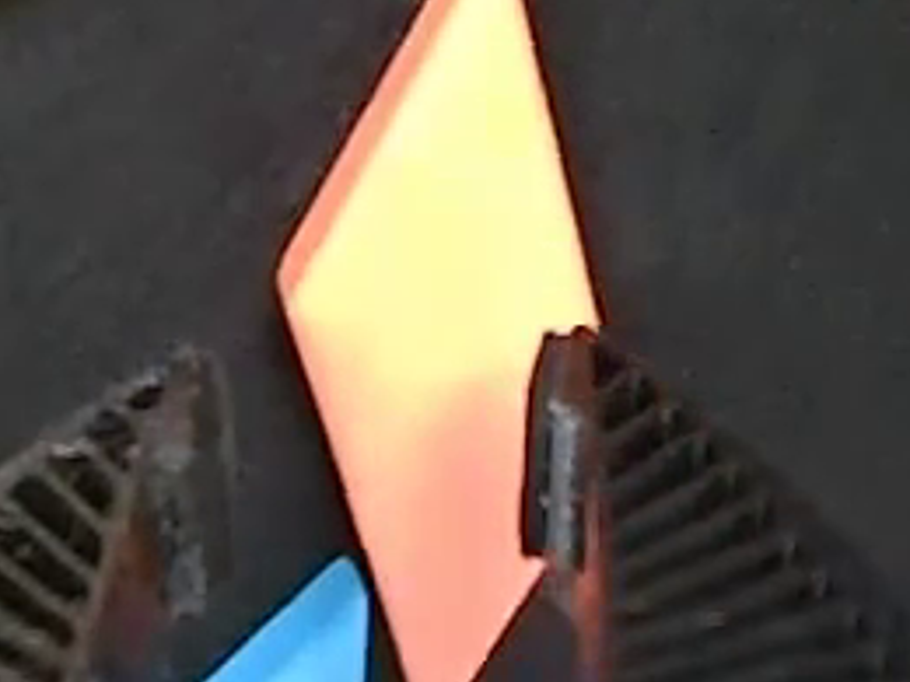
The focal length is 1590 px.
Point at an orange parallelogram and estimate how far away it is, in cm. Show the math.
Pixel: (432, 264)
Opposite edges: (307, 363), (594, 296)
Apparent span = sqrt((594 - 307)**2 + (363 - 296)**2) = 295 px
True span ~ 2.6 cm
Distance from the camera = focal length * true span / apparent span = 1590 * 2.6 / 295 = 14.0 cm
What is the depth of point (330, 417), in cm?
14.1
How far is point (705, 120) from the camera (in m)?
0.14
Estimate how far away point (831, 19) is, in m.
0.14
